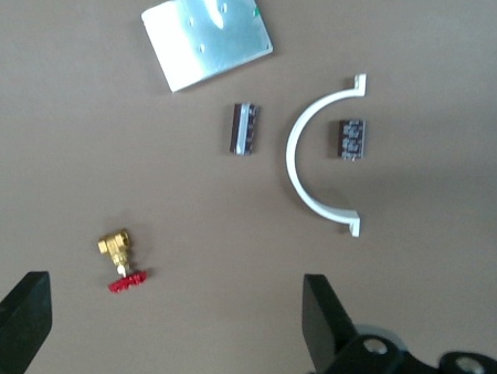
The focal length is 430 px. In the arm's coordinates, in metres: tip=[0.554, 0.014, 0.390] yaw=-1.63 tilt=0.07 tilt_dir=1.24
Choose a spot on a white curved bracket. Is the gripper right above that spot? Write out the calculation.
White curved bracket: pixel (348, 218)
Going straight down, the gripper lands at: (216, 161)
Gap right in the picture: about 0.164 m
Gap up in the picture: about -0.070 m
Picture right, in the arm's axes = (cos(yaw), sin(yaw)) = (cos(-1.63), sin(-1.63)) = (-0.059, -0.998)
Picture up, in the arm's axes = (-sin(yaw), cos(yaw)) = (0.998, -0.059)
Move = gap right * picture right + gap up * picture up = 0.164 * (-0.059, -0.998) + (-0.070) * (0.998, -0.059) = (-0.080, -0.160) m
New position = tip + move = (0.554, 0.014) + (-0.080, -0.160) = (0.474, -0.146) m
Length of the move = sqrt((-0.080)^2 + (-0.160)^2) = 0.179 m
Lined up (within 0.02 m)? 0.179 >= 0.02, so no
